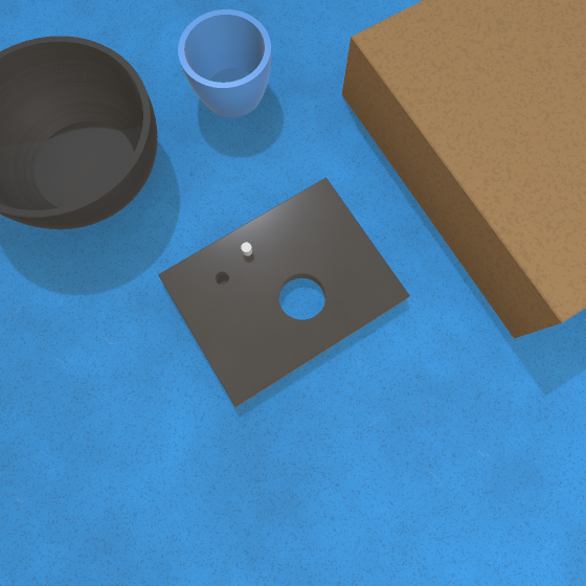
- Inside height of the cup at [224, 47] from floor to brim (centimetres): 3.9 centimeters
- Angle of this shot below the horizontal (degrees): 76°
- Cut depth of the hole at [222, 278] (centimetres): 0.7 centimeters
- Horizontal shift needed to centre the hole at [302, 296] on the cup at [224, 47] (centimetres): 15.5 centimeters
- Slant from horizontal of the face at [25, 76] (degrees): 79°
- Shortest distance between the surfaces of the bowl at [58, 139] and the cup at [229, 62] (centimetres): 2.6 centimeters
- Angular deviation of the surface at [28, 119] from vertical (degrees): 37°
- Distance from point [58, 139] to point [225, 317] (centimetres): 17.0 centimeters
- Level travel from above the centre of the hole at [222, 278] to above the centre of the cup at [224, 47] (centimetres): 13.7 centimeters
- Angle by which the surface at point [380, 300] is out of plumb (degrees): 90°
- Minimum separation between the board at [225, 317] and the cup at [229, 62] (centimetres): 6.7 centimeters
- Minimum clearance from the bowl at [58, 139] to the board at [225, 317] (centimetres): 4.4 centimeters
